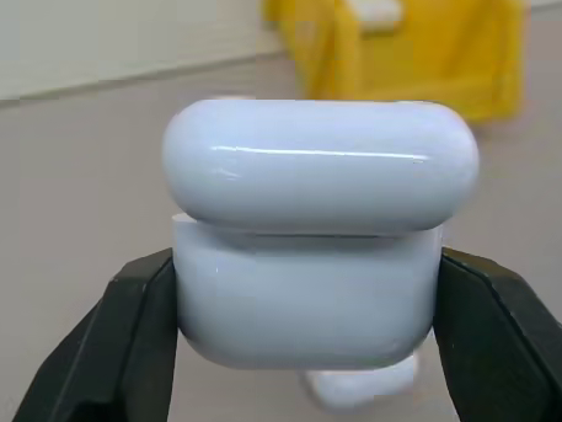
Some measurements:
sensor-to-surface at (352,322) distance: 8.4 cm.
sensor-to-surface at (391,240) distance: 8.4 cm.
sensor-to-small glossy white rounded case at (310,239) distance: 8.3 cm.
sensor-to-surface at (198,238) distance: 8.3 cm.
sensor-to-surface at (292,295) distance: 8.3 cm.
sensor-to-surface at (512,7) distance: 27.3 cm.
